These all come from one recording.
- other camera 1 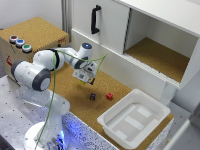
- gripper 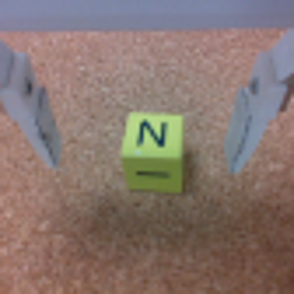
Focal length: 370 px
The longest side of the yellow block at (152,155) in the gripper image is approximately 48 millimeters.
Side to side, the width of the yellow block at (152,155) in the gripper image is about 32 millimeters.
